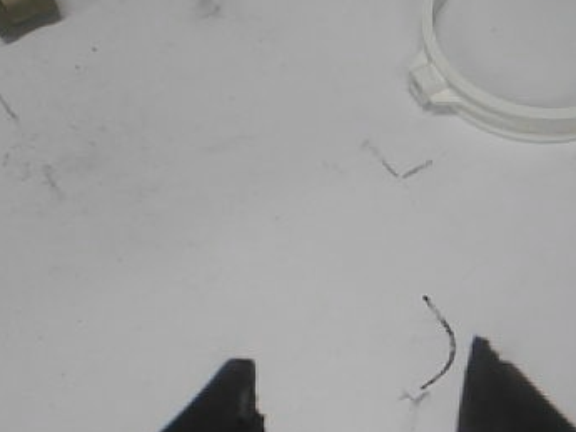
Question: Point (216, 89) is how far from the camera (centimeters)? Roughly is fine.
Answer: 42 cm.

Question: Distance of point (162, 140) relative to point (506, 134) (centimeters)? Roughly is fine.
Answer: 17 cm.

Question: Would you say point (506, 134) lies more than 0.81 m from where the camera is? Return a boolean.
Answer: False

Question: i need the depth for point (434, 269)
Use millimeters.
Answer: 360 mm.

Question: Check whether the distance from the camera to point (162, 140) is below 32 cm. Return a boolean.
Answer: False

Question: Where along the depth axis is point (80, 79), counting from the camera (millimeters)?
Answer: 429 mm.

